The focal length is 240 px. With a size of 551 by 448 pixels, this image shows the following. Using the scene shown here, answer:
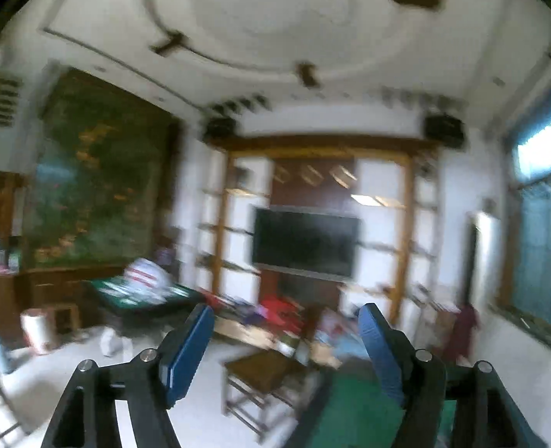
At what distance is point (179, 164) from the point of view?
309.2cm

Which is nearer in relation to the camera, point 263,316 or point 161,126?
point 263,316

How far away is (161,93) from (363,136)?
2335 mm

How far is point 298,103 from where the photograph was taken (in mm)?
2533

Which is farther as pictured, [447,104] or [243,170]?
[243,170]

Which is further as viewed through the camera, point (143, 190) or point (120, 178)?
point (143, 190)

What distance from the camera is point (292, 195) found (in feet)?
8.319

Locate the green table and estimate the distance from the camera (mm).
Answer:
[352, 421], 468 mm

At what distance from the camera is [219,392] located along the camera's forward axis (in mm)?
1409

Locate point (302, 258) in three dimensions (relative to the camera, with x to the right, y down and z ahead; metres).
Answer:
(0.275, 0.347, 2.349)

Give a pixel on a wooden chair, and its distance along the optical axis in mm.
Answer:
(263, 375), 1083 mm

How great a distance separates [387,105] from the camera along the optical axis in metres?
2.137

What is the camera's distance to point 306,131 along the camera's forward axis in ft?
8.104

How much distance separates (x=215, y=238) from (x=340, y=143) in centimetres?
178.7

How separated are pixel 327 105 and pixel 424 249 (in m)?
1.834

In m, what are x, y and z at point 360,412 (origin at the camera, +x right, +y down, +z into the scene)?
(0.252, 0.556, 0.508)

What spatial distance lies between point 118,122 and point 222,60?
4.462 ft

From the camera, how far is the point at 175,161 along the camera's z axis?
9.981 feet

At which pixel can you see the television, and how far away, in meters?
(306, 243), 2.339 meters

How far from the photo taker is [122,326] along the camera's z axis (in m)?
1.066
